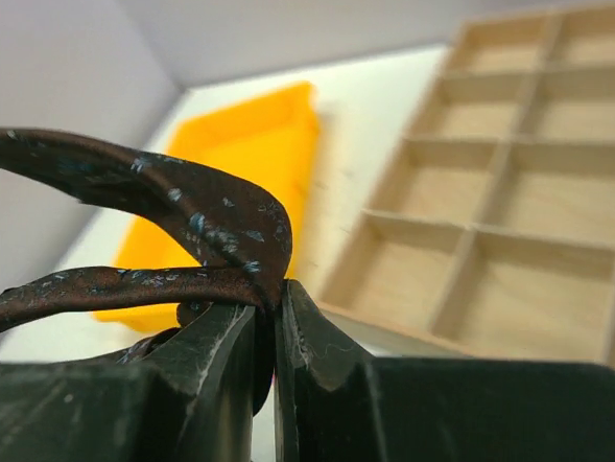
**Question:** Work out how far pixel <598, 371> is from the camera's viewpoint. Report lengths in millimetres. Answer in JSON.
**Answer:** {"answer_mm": 36}

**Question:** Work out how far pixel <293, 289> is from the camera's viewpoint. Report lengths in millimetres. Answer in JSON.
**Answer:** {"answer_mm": 127}

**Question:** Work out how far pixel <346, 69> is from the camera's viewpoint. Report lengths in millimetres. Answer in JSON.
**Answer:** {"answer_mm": 763}

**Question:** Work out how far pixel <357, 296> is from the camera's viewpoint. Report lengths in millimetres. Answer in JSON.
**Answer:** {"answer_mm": 467}

